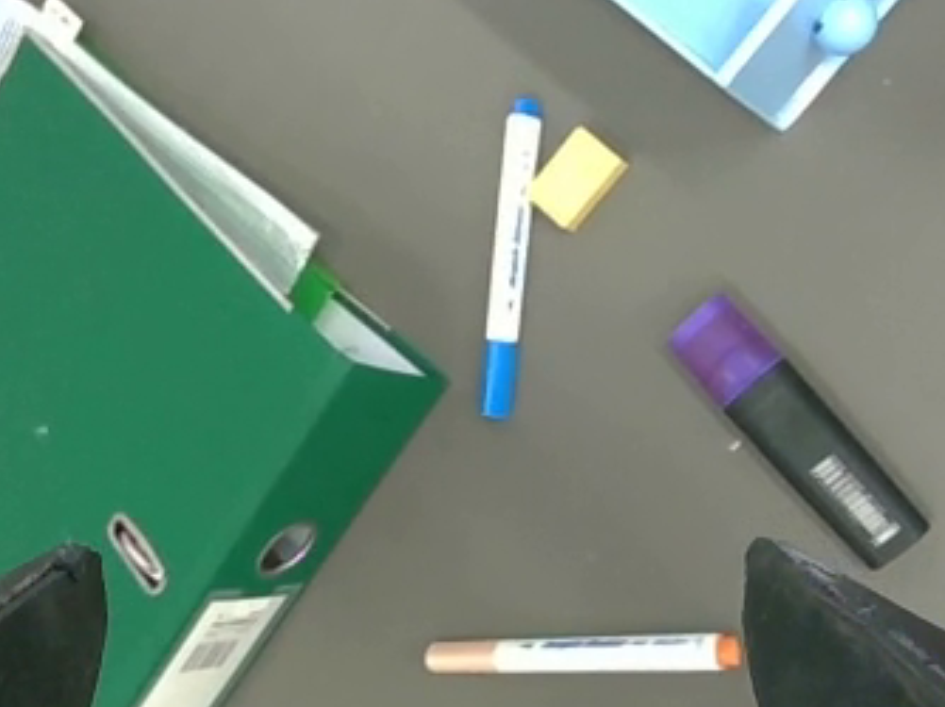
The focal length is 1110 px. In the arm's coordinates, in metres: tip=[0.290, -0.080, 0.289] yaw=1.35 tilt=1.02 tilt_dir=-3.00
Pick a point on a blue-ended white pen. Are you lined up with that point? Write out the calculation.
Blue-ended white pen: at (524, 117)
Going straight down, the gripper lands at: (808, 516)
Error right in the picture: about -0.100 m
Error up in the picture: about 0.152 m
Picture right, in the arm's axes = (cos(yaw), sin(yaw)) = (cos(1.35), sin(1.35)) = (0.219, 0.976)
Picture up, in the arm's axes = (-sin(yaw), cos(yaw)) = (-0.976, 0.219)
Move = error right * picture right + error up * picture up = -0.100 * (0.219, 0.976) + 0.152 * (-0.976, 0.219) = (-0.170, -0.064) m
Target = tip + move = (0.290, -0.080) + (-0.170, -0.064) = (0.120, -0.144) m
Distance to move = sqrt((-0.170)^2 + (-0.064)^2) = 0.182 m
Lined up (within 0.02 m)? 0.182 >= 0.02, so no
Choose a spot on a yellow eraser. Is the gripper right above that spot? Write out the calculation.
Yellow eraser: at (581, 173)
Going straight down, the gripper lands at: (808, 516)
Error right in the picture: about -0.077 m
Error up in the picture: about 0.126 m
Picture right, in the arm's axes = (cos(yaw), sin(yaw)) = (cos(1.35), sin(1.35)) = (0.219, 0.976)
Picture up, in the arm's axes = (-sin(yaw), cos(yaw)) = (-0.976, 0.219)
Move = error right * picture right + error up * picture up = -0.077 * (0.219, 0.976) + 0.126 * (-0.976, 0.219) = (-0.140, -0.048) m
Target = tip + move = (0.290, -0.080) + (-0.140, -0.048) = (0.150, -0.128) m
Distance to move = sqrt((-0.140)^2 + (-0.048)^2) = 0.148 m
Lined up (within 0.02 m)? 0.148 >= 0.02, so no
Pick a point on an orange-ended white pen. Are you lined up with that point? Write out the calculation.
Orange-ended white pen: at (632, 651)
Going straight down, the gripper lands at: (808, 516)
Error right in the picture: about -0.063 m
Error up in the picture: about -0.050 m
Picture right, in the arm's axes = (cos(yaw), sin(yaw)) = (cos(1.35), sin(1.35)) = (0.219, 0.976)
Picture up, in the arm's axes = (-sin(yaw), cos(yaw)) = (-0.976, 0.219)
Move = error right * picture right + error up * picture up = -0.063 * (0.219, 0.976) + (-0.050) * (-0.976, 0.219) = (0.035, -0.072) m
Target = tip + move = (0.290, -0.080) + (0.035, -0.072) = (0.325, -0.152) m
Distance to move = sqrt(0.035^2 + (-0.072)^2) = 0.080 m
Lined up (within 0.02 m)? 0.080 >= 0.02, so no
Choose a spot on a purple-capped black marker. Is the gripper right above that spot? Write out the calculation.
Purple-capped black marker: at (731, 357)
Going straight down, the gripper lands at: (808, 516)
Error right in the picture: about -0.022 m
Error up in the picture: about 0.054 m
Picture right, in the arm's axes = (cos(yaw), sin(yaw)) = (cos(1.35), sin(1.35)) = (0.219, 0.976)
Picture up, in the arm's axes = (-sin(yaw), cos(yaw)) = (-0.976, 0.219)
Move = error right * picture right + error up * picture up = -0.022 * (0.219, 0.976) + 0.054 * (-0.976, 0.219) = (-0.058, -0.010) m
Target = tip + move = (0.290, -0.080) + (-0.058, -0.010) = (0.232, -0.090) m
Distance to move = sqrt((-0.058)^2 + (-0.010)^2) = 0.059 m
Lined up (within 0.02 m)? 0.059 >= 0.02, so no
